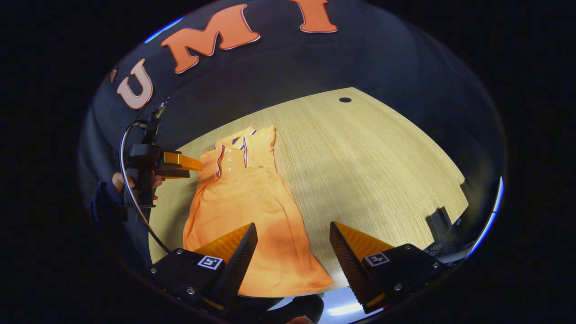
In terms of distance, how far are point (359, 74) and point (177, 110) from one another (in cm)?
89.4

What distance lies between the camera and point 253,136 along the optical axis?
0.48 m

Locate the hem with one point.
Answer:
[288,283]

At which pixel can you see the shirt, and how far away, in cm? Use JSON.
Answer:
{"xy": [252, 216], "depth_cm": 28.1}

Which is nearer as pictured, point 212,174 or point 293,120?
point 212,174

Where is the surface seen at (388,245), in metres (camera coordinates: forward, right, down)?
(0.077, 0.078, 0.071)

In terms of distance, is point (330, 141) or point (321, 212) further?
point (330, 141)

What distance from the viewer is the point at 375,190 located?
0.820 ft

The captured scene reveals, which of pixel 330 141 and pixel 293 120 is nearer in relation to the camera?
pixel 330 141

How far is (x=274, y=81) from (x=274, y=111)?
0.517ft

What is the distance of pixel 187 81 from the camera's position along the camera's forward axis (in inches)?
14.91

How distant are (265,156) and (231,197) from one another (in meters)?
0.15

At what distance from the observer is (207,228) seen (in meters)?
0.28

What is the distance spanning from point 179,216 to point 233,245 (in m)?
0.39

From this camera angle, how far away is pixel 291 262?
0.20 m

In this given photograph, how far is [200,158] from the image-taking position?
491mm

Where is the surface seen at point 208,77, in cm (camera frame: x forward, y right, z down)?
(40.4, -32.1, -39.8)

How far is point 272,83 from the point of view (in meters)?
0.52

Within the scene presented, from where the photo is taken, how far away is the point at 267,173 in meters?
0.35
